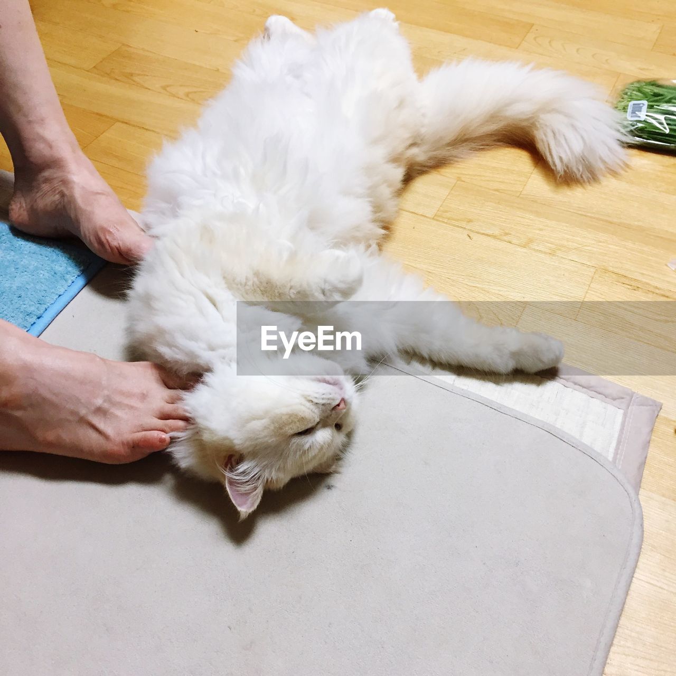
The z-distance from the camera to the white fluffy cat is 0.716 m.
